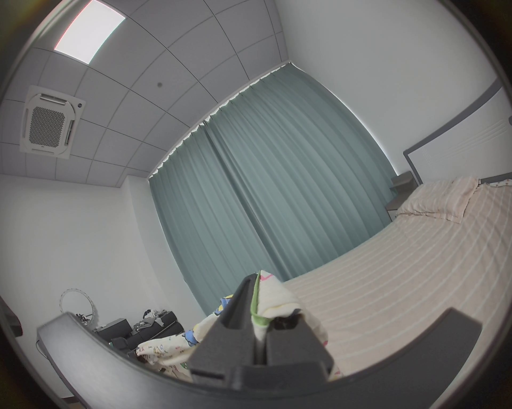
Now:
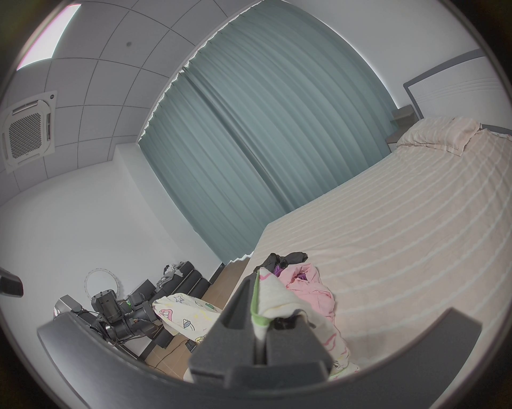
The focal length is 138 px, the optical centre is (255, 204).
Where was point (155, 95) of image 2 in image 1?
[174, 141]
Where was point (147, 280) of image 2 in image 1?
[125, 320]
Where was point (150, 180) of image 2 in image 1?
[151, 220]
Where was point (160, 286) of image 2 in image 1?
[137, 329]
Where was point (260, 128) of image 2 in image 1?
[266, 193]
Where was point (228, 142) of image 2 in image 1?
[234, 202]
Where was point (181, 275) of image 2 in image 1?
[161, 325]
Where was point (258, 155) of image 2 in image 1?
[261, 219]
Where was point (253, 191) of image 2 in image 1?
[252, 253]
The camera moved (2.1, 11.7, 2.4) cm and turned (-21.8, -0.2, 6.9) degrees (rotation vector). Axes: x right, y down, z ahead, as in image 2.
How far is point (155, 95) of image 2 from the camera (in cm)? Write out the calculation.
Same point in image 1: (174, 141)
Lens distortion: too large to triangulate
Depth ~ 149.4 cm
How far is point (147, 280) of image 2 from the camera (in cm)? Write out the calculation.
Same point in image 1: (125, 320)
Lens distortion: too large to triangulate
Depth ~ 132.9 cm
